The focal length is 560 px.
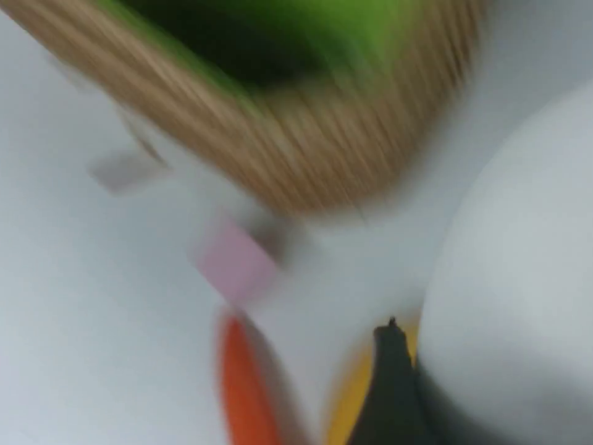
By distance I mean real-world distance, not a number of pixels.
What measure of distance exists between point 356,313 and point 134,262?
5.84 inches

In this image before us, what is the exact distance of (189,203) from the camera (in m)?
0.369

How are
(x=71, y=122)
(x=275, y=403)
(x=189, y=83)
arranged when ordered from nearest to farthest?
(x=189, y=83), (x=275, y=403), (x=71, y=122)

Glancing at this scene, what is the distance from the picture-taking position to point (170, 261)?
0.364 m

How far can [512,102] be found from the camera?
0.346 m

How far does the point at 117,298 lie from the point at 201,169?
10.0cm

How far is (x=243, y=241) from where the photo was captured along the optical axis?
12.76 inches

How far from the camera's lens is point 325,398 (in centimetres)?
33.3

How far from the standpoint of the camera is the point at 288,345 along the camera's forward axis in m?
0.343

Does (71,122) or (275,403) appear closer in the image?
(275,403)

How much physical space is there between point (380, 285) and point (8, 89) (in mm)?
295

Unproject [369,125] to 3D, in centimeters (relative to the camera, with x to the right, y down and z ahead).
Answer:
(2.9, -3.9, 22.3)

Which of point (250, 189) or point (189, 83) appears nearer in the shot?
point (189, 83)

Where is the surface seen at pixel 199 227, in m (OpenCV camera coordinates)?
(-0.063, 0.003, 0.365)

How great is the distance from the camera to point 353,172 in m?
0.235

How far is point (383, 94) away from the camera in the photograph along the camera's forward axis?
22.5 centimetres

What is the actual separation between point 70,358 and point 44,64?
0.675 ft

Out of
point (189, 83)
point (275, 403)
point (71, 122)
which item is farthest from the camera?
point (71, 122)

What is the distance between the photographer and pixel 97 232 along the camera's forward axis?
0.377 meters

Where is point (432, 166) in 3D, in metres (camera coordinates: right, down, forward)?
(0.085, -0.035, 0.349)

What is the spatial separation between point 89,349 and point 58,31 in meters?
0.192

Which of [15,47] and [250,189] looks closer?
[250,189]

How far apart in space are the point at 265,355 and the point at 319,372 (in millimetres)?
35
